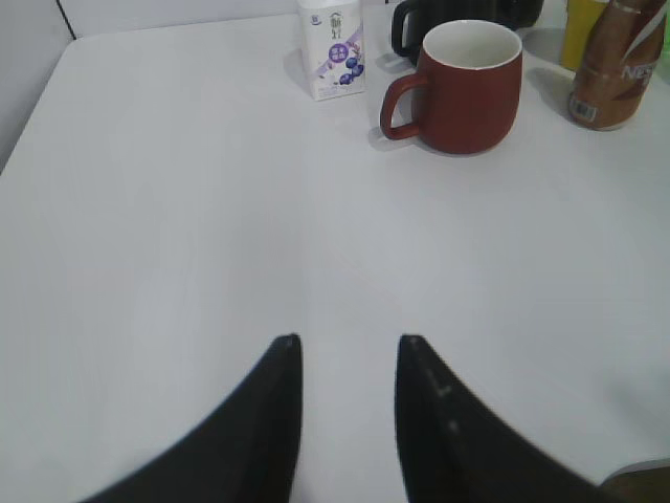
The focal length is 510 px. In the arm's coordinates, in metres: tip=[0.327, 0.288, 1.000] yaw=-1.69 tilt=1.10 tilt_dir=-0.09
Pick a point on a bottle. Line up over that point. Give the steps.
Bottle: pixel (624, 44)
Going straight down, the gripper lands: below the picture
Offset right in the picture ≈ 0.213 m
Offset up in the picture ≈ 0.328 m
Picture right, in the arm's axes = (cos(yaw), sin(yaw)) = (cos(-1.69), sin(-1.69)) = (-0.119, -0.993)
Picture up, in the arm's axes = (-sin(yaw), cos(yaw)) = (0.993, -0.119)
Move = offset right × picture right + offset up × picture up = 0.213 × (-0.119, -0.993) + 0.328 × (0.993, -0.119) = (0.300, -0.251) m
New position = tip + move = (0.327, 0.288) + (0.300, -0.251) = (0.627, 0.037) m
Distance to move = √(0.300² + (-0.251)²) = 0.391 m
Already lined up (within 0.02 m)? 0.391 ≥ 0.02, so no
